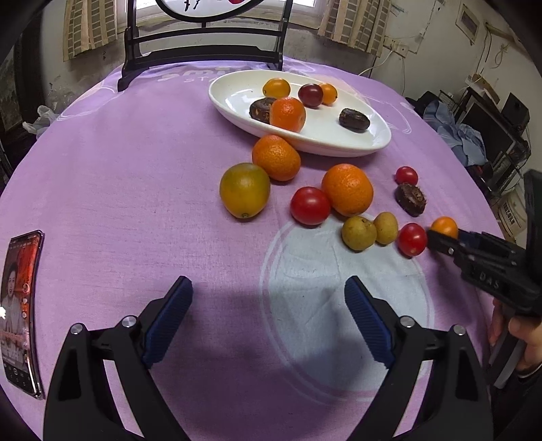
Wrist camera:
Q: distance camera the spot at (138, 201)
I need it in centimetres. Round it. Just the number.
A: 15
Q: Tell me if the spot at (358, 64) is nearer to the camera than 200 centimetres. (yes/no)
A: yes
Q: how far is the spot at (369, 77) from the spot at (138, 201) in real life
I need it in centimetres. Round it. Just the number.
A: 129
